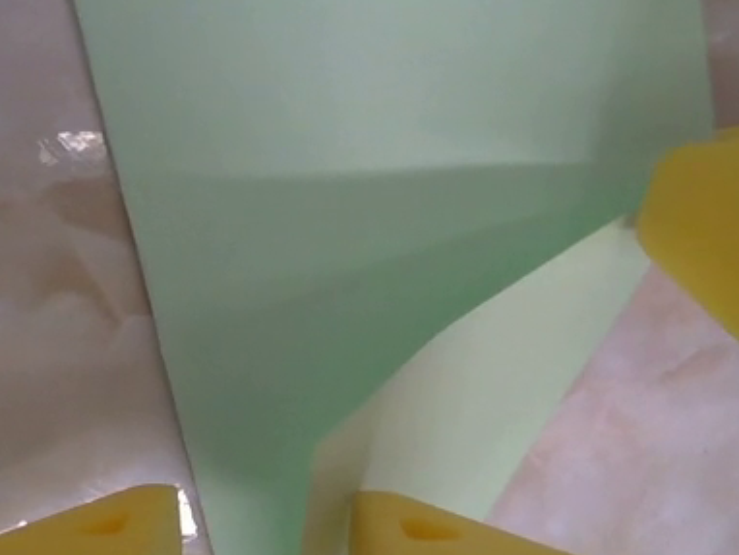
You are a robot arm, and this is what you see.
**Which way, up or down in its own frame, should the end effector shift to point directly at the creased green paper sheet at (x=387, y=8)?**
up

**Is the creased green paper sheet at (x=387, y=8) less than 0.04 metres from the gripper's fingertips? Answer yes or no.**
no

